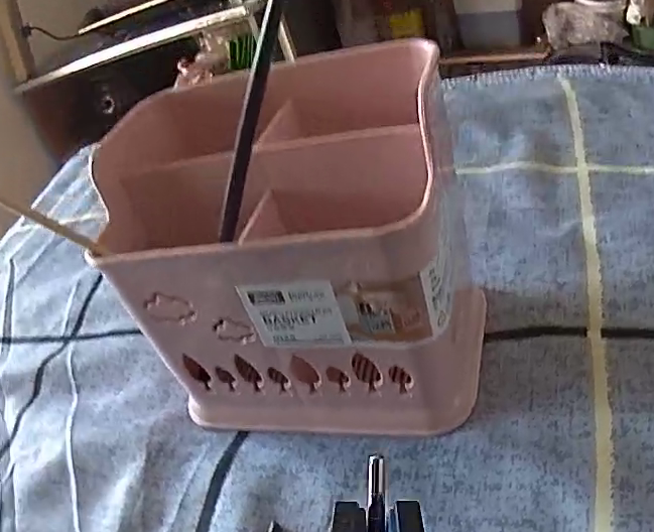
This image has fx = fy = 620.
[request] Report the depth value at the spot at [241, 180]. (in mm) No need to be exact. Return JSON.
[reply] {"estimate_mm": 201}
[request] Report the depth value at the spot at [384, 278]. (in mm) No need to be exact. Return JSON.
[reply] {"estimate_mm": 216}
[request] Report the depth value at the spot at [341, 260]. (in mm) No need to be exact. Return JSON.
[reply] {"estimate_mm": 215}
[request] Report the depth value at the spot at [445, 2]. (in mm) No need to be exact. Return JSON.
[reply] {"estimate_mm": 1425}
[request] Report the depth value at the spot at [571, 426]. (in mm) No need to be exact. Return JSON.
[reply] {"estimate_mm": 241}
